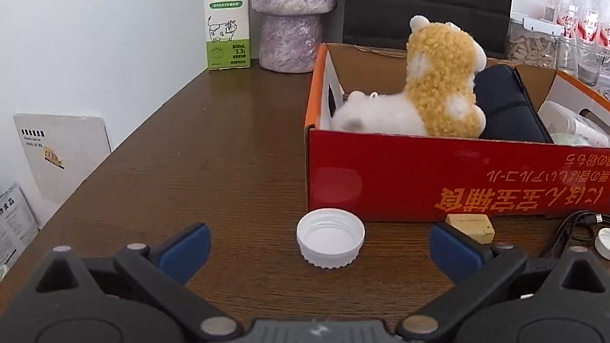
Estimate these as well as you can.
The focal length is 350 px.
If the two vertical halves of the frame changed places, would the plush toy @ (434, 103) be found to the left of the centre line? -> yes
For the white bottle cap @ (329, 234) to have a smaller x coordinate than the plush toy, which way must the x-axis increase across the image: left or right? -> right
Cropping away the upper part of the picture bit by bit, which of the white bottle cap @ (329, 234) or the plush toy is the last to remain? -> the white bottle cap
